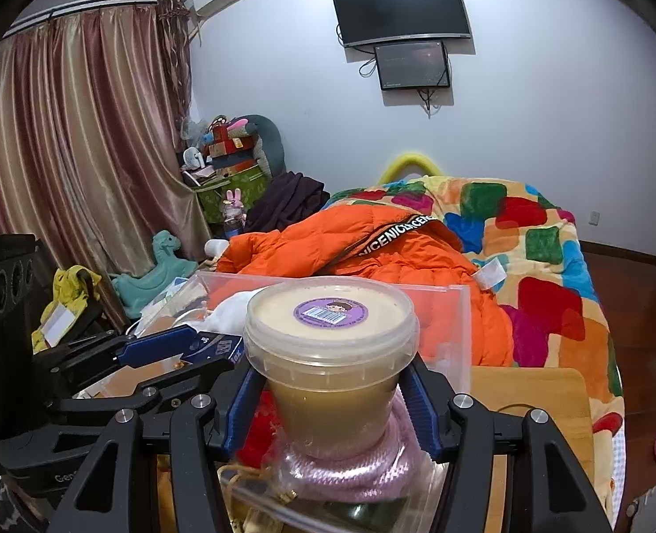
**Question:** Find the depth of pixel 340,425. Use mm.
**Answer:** 89

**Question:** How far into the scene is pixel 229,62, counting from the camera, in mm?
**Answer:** 1514

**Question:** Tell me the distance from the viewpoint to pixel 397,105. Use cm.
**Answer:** 136.6

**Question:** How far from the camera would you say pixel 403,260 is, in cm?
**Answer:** 35.9

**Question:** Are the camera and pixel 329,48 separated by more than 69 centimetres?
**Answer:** yep

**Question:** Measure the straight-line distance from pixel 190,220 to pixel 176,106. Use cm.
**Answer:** 95.8

